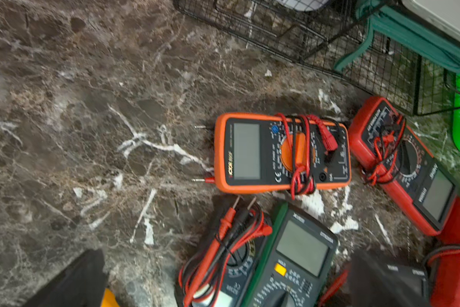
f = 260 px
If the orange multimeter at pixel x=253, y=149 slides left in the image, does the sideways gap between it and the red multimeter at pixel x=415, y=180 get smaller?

no

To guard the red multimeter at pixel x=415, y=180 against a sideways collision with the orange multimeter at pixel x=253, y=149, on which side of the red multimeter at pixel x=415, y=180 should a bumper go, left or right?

left

